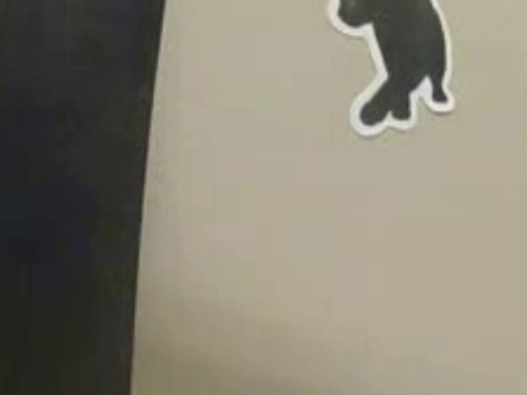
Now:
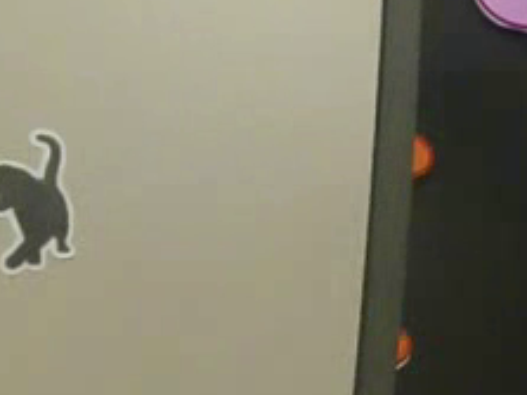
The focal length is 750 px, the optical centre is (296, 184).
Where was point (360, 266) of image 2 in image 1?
out of view
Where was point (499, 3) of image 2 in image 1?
out of view
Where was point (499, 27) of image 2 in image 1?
out of view
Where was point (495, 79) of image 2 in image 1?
out of view
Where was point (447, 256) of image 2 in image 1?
out of view
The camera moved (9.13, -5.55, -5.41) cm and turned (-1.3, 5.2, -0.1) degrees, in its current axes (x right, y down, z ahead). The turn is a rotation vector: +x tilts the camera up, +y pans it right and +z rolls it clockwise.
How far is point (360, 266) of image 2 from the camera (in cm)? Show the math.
In image 1: out of view, so can't triangulate
Depth ≈ 30.3 cm
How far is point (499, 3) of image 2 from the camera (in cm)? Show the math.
In image 1: out of view, so can't triangulate
Depth ≈ 84.7 cm
